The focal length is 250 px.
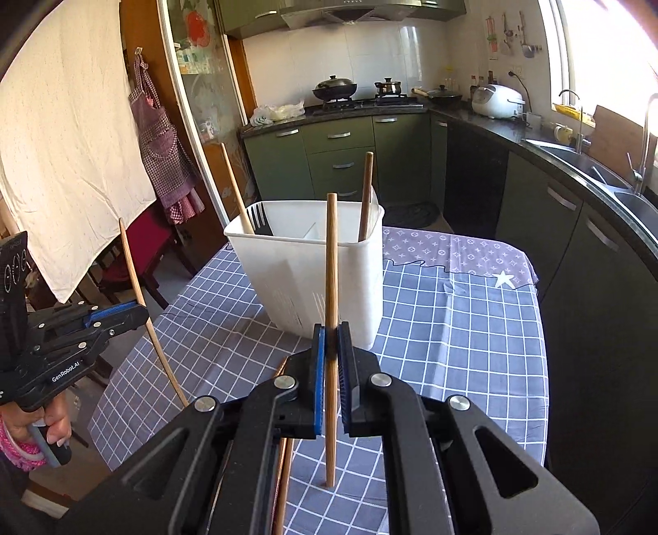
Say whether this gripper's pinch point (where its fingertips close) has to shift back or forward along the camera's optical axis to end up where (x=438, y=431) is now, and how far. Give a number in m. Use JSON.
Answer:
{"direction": "back", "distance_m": 0.066}

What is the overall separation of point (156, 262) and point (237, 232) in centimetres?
133.3

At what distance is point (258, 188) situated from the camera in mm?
1771

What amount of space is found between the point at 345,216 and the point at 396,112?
1.570m

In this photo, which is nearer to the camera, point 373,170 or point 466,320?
point 466,320

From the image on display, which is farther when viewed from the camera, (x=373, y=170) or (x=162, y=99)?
(x=373, y=170)

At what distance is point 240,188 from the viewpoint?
1528 mm

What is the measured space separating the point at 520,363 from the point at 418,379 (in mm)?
133

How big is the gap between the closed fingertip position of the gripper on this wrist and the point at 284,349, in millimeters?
194

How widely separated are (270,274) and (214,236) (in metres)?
1.322

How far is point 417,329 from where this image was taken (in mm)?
293

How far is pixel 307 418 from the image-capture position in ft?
0.226

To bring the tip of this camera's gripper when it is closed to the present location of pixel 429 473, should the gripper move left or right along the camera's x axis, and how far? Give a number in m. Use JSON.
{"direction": "right", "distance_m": 0.022}

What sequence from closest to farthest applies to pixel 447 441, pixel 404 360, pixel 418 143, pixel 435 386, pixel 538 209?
pixel 447 441 < pixel 435 386 < pixel 404 360 < pixel 538 209 < pixel 418 143

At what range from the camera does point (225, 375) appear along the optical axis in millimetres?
285

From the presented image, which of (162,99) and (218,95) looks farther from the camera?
(218,95)

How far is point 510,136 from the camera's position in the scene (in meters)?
0.687

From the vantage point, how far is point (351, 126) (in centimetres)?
145.6

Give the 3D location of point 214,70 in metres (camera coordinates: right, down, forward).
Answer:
(-0.704, -1.258, 1.088)

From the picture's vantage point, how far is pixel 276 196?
182.6 cm

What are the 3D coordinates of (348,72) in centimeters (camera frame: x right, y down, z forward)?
(17.9, -161.7, 158.3)

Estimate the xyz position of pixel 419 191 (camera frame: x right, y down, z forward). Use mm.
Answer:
(703, -609, 1763)

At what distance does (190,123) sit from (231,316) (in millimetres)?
1064

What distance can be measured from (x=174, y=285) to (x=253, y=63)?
6.275ft

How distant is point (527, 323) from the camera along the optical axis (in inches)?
10.04

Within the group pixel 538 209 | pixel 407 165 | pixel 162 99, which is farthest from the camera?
pixel 407 165

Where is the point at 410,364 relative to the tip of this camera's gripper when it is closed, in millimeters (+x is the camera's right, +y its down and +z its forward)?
(93, 68, 132)
